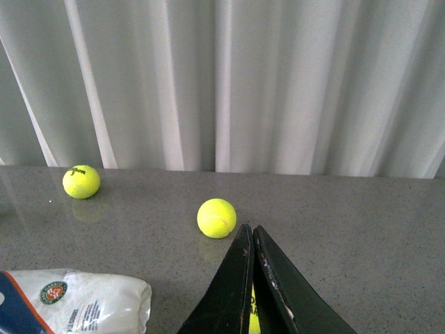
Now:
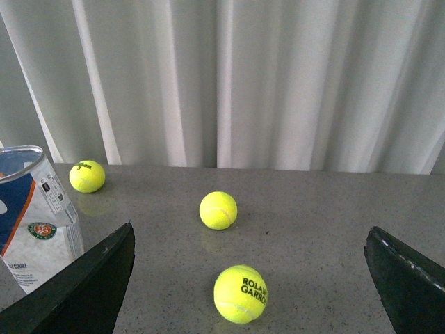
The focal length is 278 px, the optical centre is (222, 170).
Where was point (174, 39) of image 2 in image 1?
[170, 40]
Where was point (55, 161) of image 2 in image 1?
[49, 165]
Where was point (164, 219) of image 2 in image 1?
[161, 227]
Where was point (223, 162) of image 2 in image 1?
[222, 166]
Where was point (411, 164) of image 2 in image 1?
[415, 168]
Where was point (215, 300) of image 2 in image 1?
hidden
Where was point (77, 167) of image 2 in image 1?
[71, 172]
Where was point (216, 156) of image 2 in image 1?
[215, 159]
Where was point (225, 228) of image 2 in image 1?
[224, 237]
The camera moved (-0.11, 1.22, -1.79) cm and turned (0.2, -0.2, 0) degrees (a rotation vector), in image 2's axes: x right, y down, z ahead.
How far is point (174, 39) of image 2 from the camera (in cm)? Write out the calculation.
In image 1: (170, 40)
Lens distortion: small
Without the rotation = (170, 40) rotated by (-0.2, 0.2, 0) degrees = (171, 41)
Shift in x = 171 - 174 = -3 px, too small to triangulate
Estimated depth ~ 53.1 cm
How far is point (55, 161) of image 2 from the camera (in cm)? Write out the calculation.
In image 1: (49, 165)
Lens distortion: small
Without the rotation = (49, 165) rotated by (-0.2, 0.2, 0) degrees = (50, 166)
Shift in x = 50 - 55 = -5 px, too small to triangulate
Estimated depth ~ 71.1 cm
